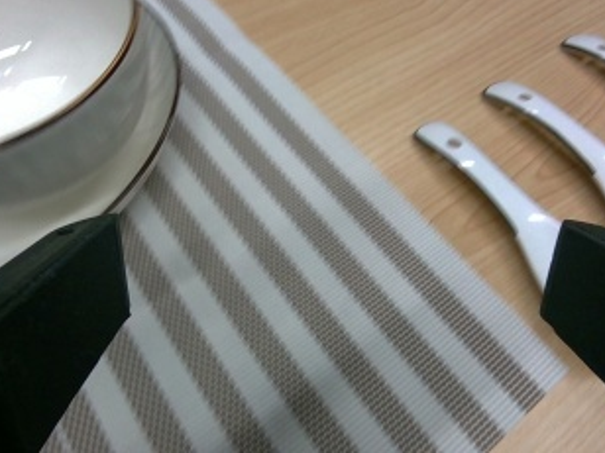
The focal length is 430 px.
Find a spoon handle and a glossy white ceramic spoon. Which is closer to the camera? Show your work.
Spoon handle: at (509, 95), depth ≈ 21.8 cm
Glossy white ceramic spoon: at (535, 226), depth ≈ 17.7 cm
Depths: 17.7 < 21.8
Closer: glossy white ceramic spoon
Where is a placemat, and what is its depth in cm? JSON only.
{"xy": [319, 336], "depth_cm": 16.5}
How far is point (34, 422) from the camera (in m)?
0.06
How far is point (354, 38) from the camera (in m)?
0.25
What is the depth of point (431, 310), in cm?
17.0
